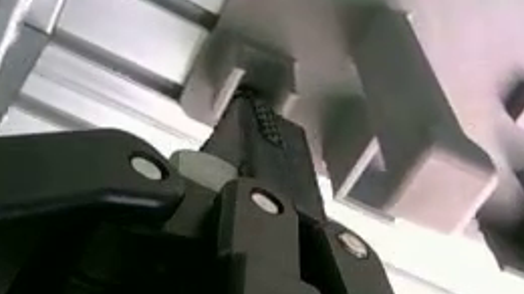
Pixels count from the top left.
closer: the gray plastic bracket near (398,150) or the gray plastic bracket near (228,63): gray plastic bracket near (398,150)
